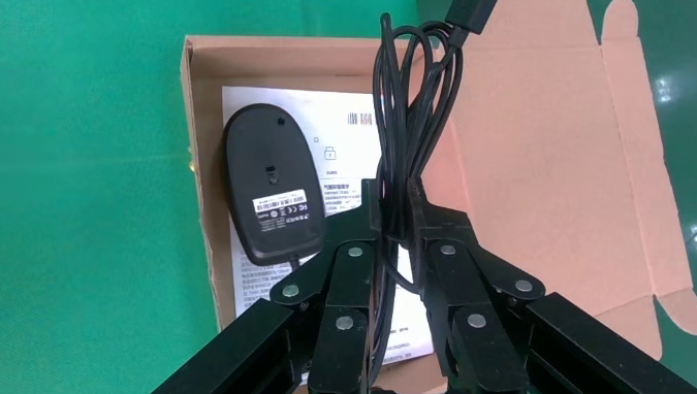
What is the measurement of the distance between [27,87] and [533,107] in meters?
0.37

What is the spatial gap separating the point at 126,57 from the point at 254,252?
5.98 inches

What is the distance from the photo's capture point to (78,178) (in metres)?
0.27

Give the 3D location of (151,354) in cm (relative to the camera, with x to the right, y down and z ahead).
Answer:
(-12.0, 9.6, 27.8)

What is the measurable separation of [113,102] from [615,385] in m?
0.30

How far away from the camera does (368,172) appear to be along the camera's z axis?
35.4 cm

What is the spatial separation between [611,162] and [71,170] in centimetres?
44.9

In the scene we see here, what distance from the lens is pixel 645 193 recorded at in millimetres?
444

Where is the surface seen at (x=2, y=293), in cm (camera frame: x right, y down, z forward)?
(-18.8, 5.3, 25.0)

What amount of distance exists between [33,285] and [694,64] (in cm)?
69.2

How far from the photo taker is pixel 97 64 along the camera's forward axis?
0.29 m

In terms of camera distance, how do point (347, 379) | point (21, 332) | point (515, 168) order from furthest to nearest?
point (515, 168) → point (21, 332) → point (347, 379)

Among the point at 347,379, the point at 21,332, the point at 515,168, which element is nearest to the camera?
the point at 347,379

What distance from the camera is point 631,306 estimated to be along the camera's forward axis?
16.15 inches

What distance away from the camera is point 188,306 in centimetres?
29.0

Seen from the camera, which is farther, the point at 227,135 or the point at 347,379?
the point at 227,135

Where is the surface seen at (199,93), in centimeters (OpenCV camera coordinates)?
(-9.9, -6.9, 30.2)

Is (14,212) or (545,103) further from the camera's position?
(545,103)

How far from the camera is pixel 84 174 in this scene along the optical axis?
0.28m

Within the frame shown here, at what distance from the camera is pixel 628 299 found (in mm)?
410

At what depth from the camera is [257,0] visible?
0.34 metres

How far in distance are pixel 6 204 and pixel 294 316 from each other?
0.795 ft

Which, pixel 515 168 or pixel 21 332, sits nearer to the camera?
pixel 21 332
